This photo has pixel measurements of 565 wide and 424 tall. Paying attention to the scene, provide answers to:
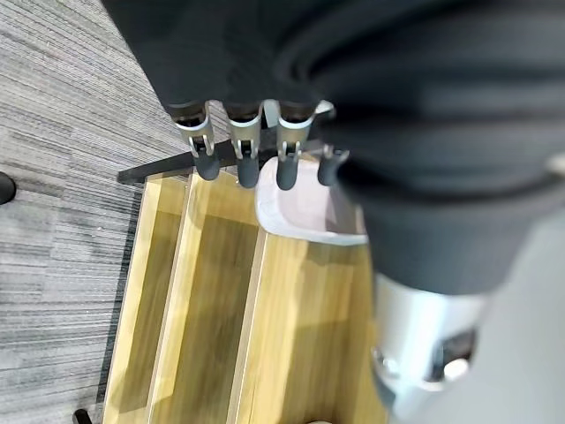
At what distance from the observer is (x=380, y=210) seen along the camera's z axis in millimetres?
53

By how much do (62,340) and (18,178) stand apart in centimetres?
32.2

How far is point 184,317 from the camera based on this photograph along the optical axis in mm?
441

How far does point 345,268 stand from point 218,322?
0.773ft

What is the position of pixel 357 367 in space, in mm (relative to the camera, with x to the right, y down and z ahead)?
(107, 215, 437)

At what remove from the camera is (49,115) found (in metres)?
0.513

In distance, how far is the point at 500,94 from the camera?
0.040 m

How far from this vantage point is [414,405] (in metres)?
0.075

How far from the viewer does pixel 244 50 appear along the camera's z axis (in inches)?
2.46

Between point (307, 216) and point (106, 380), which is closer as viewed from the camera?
point (307, 216)

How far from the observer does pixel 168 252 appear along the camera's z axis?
0.587 metres

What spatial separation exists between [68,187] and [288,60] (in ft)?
2.137

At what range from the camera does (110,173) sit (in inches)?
23.42

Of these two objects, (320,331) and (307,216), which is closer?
(307,216)

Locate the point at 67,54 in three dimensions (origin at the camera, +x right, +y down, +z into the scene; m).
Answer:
(-0.426, -0.337, 0.523)

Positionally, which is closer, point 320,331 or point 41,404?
point 320,331

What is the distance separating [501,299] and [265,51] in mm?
408
